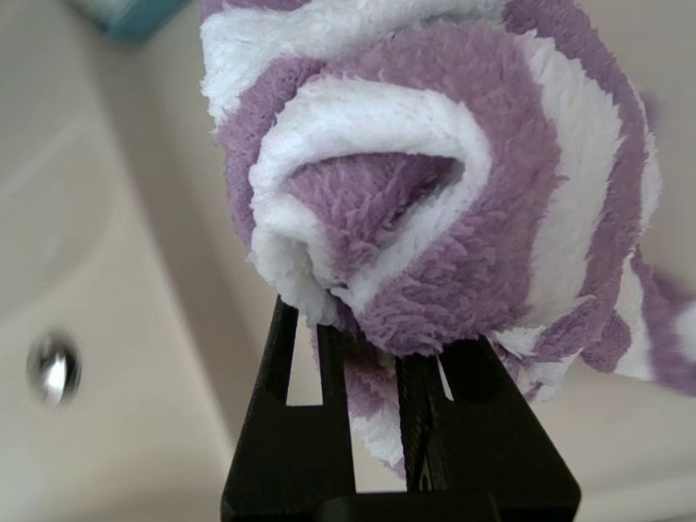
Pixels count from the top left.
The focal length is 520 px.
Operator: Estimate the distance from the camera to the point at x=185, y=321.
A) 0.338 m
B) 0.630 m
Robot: A
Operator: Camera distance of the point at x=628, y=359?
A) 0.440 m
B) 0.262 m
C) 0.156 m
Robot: B
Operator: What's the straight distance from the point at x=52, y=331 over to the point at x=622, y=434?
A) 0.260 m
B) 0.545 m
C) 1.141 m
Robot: B
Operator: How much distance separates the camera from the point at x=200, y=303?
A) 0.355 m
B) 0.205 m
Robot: A
